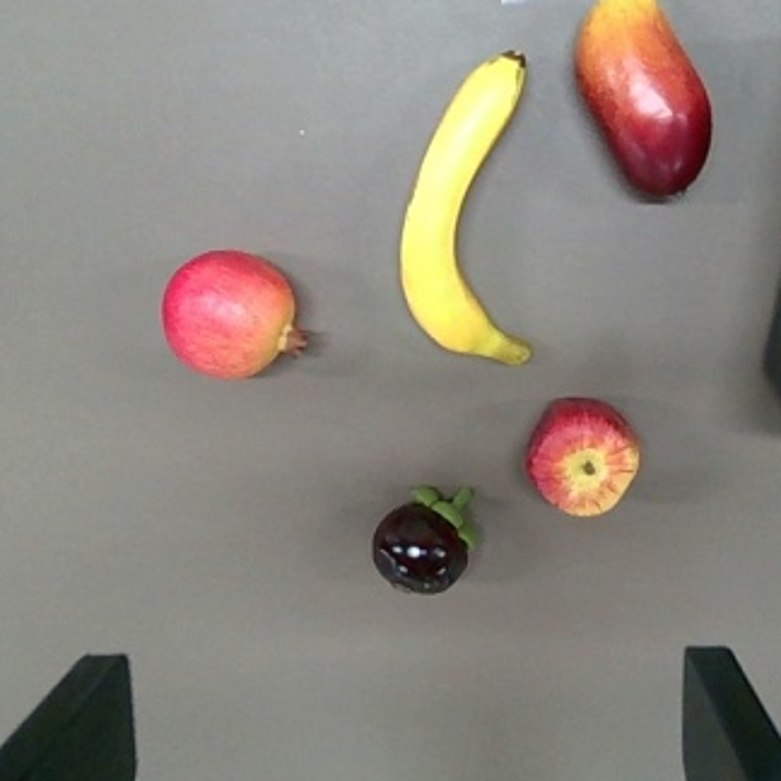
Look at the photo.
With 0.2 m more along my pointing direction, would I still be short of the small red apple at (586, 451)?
Yes.

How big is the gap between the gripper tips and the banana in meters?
About 0.427 m.

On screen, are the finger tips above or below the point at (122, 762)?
Above.

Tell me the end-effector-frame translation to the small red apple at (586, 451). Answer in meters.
0.077 m to the right, 0.051 m down, 0.387 m forward.

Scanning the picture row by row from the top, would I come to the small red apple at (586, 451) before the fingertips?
Yes.

